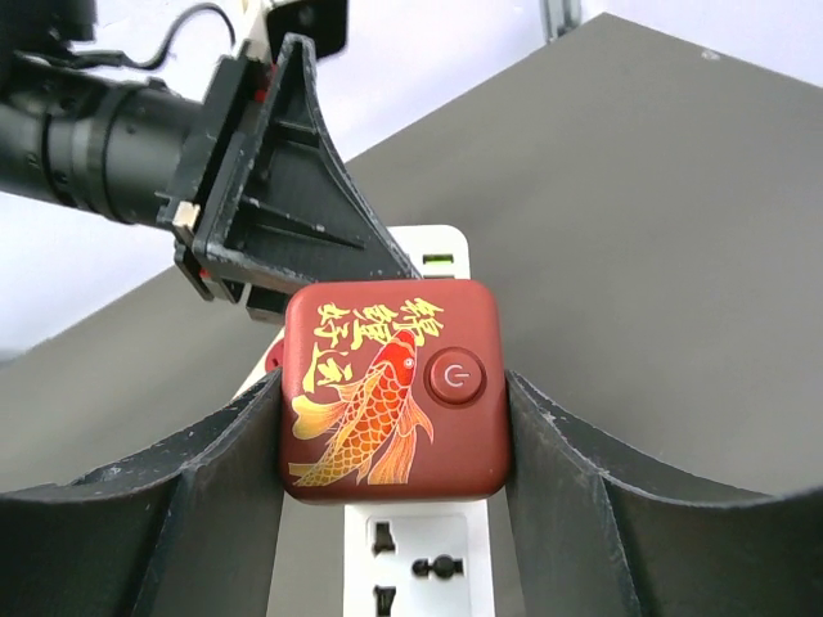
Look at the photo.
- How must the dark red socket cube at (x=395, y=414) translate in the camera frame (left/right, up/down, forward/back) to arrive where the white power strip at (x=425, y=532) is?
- 0.9 cm to the right; 5.8 cm down; 6.9 cm forward.
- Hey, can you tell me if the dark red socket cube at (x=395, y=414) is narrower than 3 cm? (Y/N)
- N.
